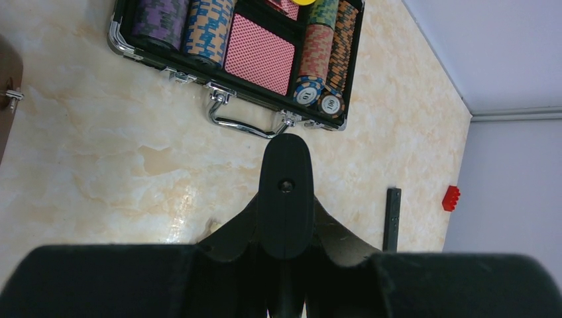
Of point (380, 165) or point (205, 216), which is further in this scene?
point (380, 165)

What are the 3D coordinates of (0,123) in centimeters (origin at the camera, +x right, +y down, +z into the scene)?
(-19.3, -2.4, 19.2)

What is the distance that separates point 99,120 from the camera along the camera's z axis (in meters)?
0.249

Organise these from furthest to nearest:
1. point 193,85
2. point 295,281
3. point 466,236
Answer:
point 466,236 > point 193,85 > point 295,281

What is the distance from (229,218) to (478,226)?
0.757m

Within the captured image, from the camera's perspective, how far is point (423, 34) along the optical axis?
24.78 inches

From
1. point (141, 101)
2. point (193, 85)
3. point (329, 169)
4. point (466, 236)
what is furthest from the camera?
point (466, 236)

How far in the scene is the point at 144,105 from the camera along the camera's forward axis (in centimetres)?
27.2

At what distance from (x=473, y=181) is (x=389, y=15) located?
578 mm

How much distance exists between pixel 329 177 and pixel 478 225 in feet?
1.958

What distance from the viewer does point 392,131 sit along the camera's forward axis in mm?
564

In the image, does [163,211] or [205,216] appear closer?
[163,211]

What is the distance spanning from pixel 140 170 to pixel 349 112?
0.327 m

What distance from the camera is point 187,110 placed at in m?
0.299

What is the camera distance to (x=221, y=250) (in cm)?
6.9

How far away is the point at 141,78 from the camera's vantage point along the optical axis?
0.880ft

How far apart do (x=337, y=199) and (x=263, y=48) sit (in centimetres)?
26.2

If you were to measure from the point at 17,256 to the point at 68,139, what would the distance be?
3.84 inches

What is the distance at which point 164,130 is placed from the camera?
0.286 metres

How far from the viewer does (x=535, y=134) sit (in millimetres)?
774

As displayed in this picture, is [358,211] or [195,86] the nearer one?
[195,86]

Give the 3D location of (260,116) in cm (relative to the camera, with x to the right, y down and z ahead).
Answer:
(-3.2, -5.3, 35.9)

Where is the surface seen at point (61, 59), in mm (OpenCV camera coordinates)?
(-182, -81, 230)
